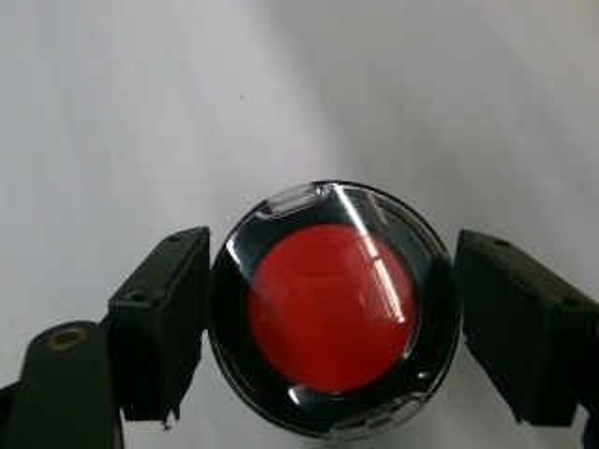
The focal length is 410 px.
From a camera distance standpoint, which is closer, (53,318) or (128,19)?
(53,318)

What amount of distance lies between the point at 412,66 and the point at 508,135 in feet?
0.15

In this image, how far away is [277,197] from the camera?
0.288 feet

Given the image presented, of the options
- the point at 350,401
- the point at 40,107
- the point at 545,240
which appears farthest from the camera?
the point at 40,107

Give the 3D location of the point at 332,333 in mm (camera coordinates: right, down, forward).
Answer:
(7, 22, 82)

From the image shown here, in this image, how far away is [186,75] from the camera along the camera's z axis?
0.17m

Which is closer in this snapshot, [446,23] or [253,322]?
[253,322]

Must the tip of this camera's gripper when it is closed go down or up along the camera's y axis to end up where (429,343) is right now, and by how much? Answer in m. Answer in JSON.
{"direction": "down", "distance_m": 0.017}

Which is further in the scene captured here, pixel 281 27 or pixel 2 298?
pixel 281 27

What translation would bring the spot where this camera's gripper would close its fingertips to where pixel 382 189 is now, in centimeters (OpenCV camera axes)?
(2.4, -1.9, 3.7)

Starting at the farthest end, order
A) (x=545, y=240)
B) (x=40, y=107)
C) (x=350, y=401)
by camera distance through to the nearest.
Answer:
(x=40, y=107) > (x=545, y=240) > (x=350, y=401)

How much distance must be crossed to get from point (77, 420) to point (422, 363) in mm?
61

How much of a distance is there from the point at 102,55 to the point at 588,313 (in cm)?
19.0

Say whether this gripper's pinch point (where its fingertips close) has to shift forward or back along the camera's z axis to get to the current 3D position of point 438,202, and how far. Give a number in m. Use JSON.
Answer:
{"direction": "forward", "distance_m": 0.035}

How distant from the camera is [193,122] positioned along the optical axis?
0.16 m

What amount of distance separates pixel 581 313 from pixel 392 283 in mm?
32

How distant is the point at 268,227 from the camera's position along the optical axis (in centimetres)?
8.6

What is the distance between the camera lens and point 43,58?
17.3 cm

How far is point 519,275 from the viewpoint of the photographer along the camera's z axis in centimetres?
7.6

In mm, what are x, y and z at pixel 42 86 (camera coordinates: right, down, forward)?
(-109, -58, 169)

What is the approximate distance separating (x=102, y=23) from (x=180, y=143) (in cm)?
7.2

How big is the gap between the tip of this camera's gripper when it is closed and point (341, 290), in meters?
0.03

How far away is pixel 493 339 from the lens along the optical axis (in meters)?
0.08

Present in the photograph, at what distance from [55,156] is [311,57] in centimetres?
11.1

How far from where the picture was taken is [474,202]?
14.7 centimetres

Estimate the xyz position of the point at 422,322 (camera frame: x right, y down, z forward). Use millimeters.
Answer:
(25, 20, 83)

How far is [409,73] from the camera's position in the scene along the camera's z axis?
16.2 cm
